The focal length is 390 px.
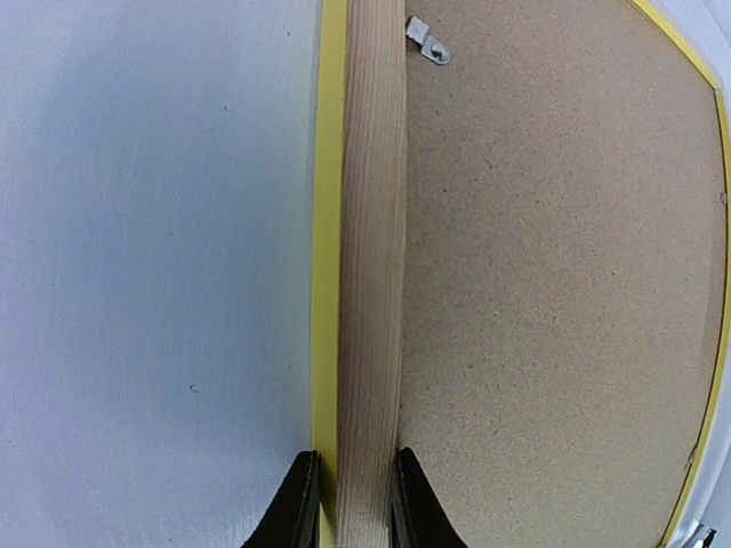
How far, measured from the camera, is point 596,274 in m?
0.124

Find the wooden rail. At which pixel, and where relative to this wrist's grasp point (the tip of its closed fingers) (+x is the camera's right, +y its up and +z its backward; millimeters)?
(370, 285), offset (4, 48, 3)

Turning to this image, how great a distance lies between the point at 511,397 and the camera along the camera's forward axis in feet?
0.372

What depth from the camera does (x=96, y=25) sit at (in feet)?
0.224

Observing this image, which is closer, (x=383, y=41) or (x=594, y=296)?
(x=383, y=41)

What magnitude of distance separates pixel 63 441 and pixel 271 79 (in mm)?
104

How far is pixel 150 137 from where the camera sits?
0.254ft

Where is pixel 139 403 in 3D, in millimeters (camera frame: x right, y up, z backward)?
(-51, -32, -79)

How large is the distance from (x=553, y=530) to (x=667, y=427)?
92 mm

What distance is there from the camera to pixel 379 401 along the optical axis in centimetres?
9.3

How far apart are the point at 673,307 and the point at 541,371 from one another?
0.097 meters

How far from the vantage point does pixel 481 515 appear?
114 millimetres

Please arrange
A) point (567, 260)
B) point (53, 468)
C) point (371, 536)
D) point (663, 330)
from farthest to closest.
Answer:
point (663, 330), point (567, 260), point (371, 536), point (53, 468)

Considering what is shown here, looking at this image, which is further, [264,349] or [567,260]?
[567,260]

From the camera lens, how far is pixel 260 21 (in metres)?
0.084

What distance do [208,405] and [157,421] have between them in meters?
0.014

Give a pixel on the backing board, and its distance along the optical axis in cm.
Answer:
[549, 285], 11.6 cm

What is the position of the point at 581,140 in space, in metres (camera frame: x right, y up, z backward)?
(0.083, 0.046, -0.120)

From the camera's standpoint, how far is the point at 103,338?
0.249 ft
